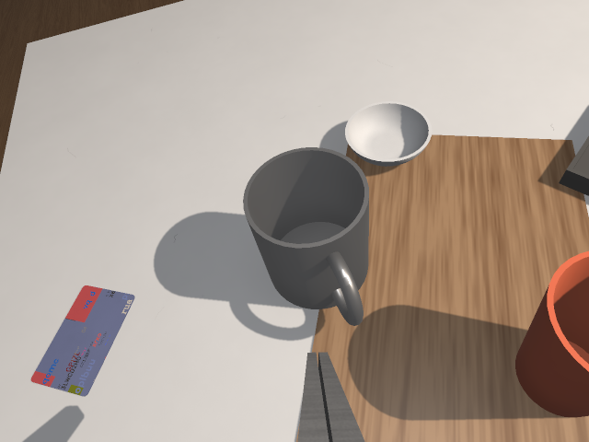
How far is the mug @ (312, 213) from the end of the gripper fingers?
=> about 23.3 cm
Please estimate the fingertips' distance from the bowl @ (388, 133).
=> about 33.0 cm
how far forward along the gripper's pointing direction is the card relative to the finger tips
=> about 19.0 cm
